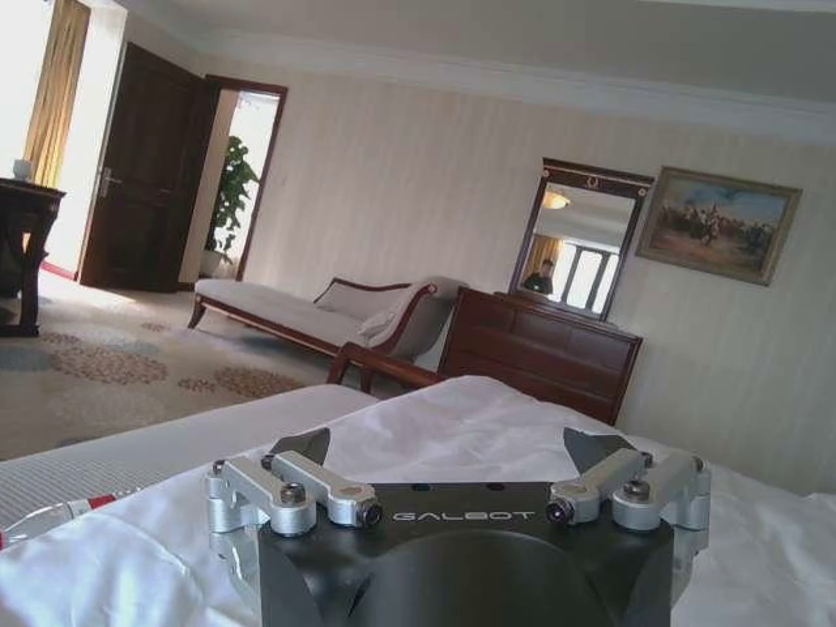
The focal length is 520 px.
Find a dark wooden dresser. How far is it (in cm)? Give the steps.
Pixel: (542, 357)
Endpoints: (449, 325), (629, 375)
Apparent size = √((629 − 449)² + (375 − 325)²) = 187 px
Real size ≈ 112.4 cm
Depth = focal length × real size / apparent size = 520 × 112.4 / 187 = 312.6 cm
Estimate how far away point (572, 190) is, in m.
3.46
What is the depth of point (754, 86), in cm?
298.8
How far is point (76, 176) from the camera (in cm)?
409.9
